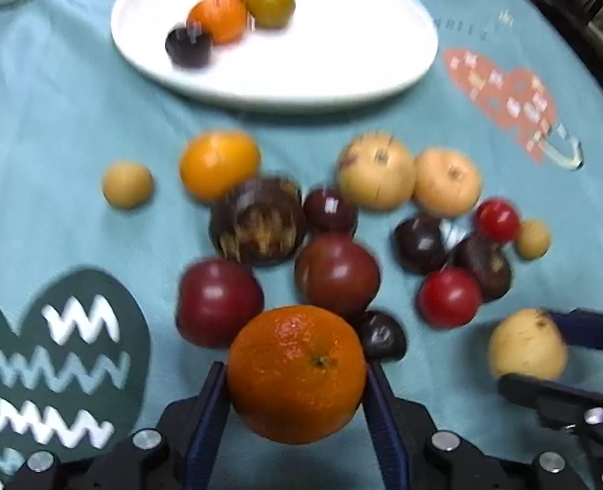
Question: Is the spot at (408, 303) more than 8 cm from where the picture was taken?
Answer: Yep.

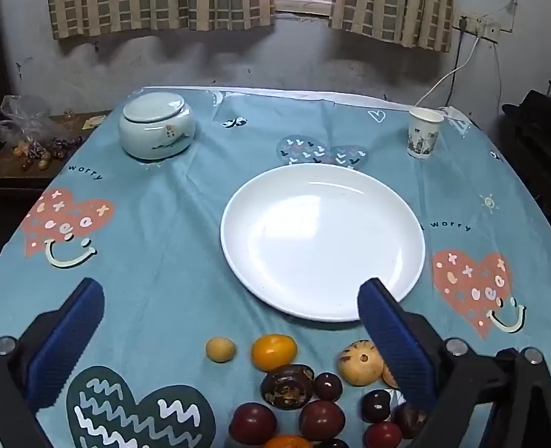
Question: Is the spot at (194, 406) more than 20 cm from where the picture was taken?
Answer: Yep.

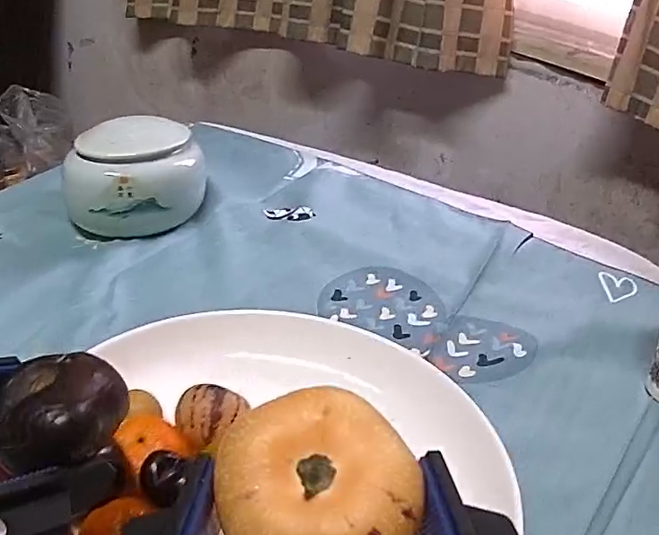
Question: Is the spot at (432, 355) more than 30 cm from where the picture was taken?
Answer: Yep.

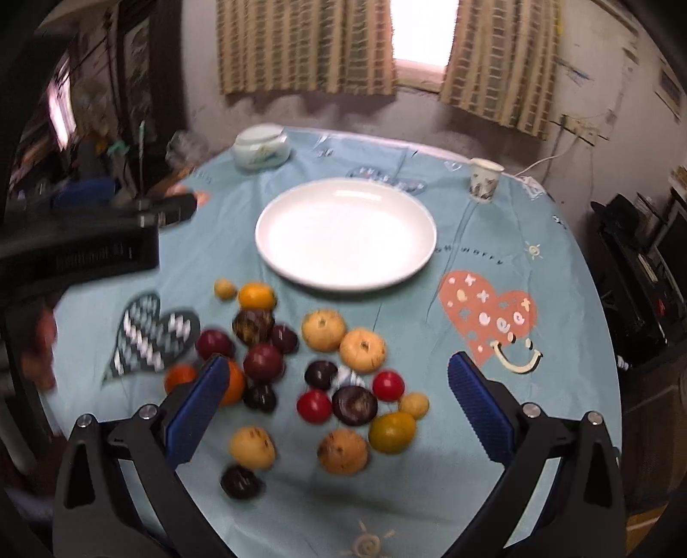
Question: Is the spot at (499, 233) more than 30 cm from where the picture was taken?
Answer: Yep.

